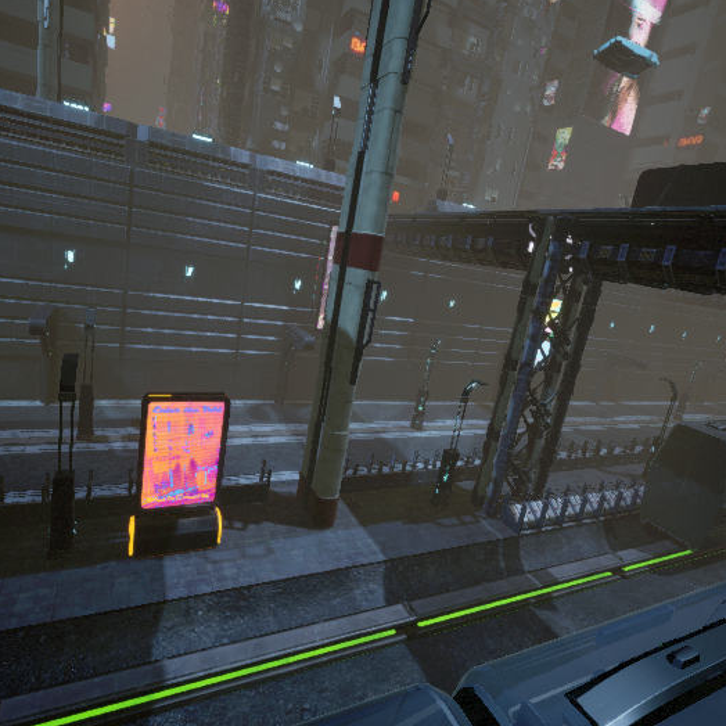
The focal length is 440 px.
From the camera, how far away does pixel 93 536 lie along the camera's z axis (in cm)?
1323

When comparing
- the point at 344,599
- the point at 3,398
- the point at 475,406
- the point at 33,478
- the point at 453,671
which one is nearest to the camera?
the point at 453,671

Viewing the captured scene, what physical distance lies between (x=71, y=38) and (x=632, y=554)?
42.1 m

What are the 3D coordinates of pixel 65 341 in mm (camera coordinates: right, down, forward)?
(-14816, -1078, 21273)

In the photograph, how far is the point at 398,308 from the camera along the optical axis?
29902 millimetres

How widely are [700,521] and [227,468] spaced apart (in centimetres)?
1948

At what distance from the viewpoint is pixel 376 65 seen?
42.7 ft

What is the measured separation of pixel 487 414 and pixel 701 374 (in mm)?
32873

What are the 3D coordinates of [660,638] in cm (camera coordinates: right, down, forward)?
(977, 907, 1550)

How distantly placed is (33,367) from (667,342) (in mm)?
52443

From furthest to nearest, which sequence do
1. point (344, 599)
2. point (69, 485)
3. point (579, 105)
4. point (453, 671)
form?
point (579, 105) → point (344, 599) → point (453, 671) → point (69, 485)

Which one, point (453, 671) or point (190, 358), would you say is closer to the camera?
point (453, 671)

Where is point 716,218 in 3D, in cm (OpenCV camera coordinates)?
(981, -405, 1275)

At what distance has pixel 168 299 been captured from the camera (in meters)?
22.9

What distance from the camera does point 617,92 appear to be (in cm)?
7231

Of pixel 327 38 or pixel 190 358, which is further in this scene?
pixel 327 38

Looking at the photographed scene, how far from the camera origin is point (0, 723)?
8.47 m

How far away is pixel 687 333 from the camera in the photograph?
46.8m

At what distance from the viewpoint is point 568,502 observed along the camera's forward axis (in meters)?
18.8

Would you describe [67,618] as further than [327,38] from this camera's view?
No

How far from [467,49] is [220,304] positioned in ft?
114

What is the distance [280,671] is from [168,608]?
3306mm

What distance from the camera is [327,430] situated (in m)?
15.1
